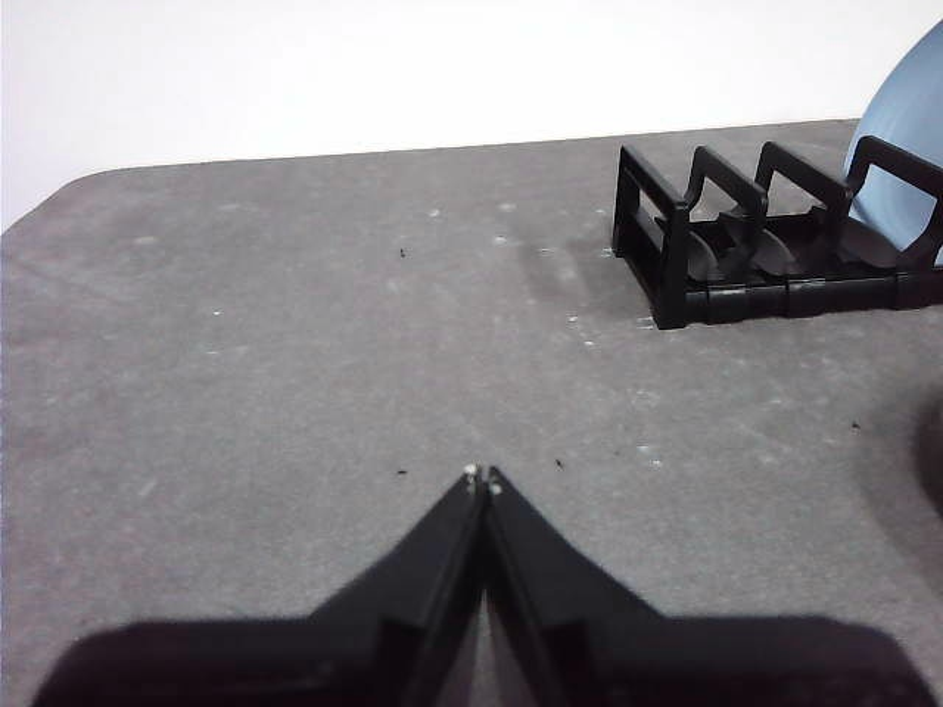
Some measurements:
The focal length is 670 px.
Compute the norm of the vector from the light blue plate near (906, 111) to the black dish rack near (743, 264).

about 212 millimetres

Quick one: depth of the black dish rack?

about 401 millimetres

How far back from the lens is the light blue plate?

about 485 millimetres

